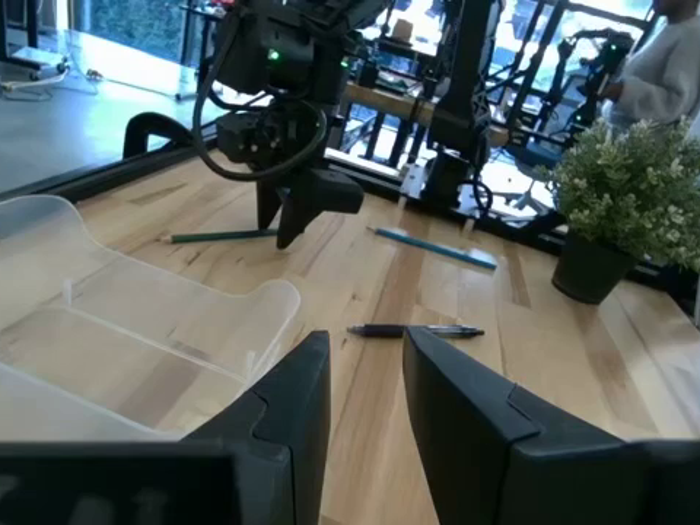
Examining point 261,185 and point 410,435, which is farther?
point 261,185

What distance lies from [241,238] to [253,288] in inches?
3.86

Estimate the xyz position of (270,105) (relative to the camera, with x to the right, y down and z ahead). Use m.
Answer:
(-0.073, -0.143, 0.429)

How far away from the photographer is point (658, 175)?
0.52 meters

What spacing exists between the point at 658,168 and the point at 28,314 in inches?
24.02

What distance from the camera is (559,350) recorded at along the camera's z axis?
0.48 m

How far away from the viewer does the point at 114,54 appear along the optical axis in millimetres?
4305

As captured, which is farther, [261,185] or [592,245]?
[592,245]

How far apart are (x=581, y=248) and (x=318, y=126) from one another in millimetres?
359

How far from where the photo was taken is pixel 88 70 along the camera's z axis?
4.03m

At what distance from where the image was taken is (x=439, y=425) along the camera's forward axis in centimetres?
8.2

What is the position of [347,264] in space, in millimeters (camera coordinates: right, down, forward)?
(-3, 3, 519)

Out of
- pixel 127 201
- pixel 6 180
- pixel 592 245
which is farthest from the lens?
pixel 6 180

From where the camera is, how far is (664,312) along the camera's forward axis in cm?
66.6

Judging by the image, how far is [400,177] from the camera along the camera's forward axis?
82.7cm

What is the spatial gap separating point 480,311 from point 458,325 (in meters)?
0.06

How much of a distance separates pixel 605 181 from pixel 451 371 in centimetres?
54.6

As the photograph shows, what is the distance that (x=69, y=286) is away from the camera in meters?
0.35

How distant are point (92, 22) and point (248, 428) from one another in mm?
5388

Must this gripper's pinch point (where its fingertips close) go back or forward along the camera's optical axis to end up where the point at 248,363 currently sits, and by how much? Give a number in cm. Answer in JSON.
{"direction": "forward", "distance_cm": 22.7}

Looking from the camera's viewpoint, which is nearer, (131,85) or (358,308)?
(358,308)

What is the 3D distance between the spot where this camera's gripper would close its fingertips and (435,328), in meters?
0.35

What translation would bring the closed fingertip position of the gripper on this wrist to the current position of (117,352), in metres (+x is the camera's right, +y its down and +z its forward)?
(-0.160, 0.040, 0.198)

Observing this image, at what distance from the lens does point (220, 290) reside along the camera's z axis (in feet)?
1.34

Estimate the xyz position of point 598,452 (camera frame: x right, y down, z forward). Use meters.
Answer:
(0.022, 0.017, 0.043)

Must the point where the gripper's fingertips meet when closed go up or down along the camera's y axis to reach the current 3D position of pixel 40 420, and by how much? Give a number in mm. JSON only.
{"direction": "down", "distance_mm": 48}

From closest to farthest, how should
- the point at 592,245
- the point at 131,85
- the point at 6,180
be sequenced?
the point at 592,245
the point at 6,180
the point at 131,85
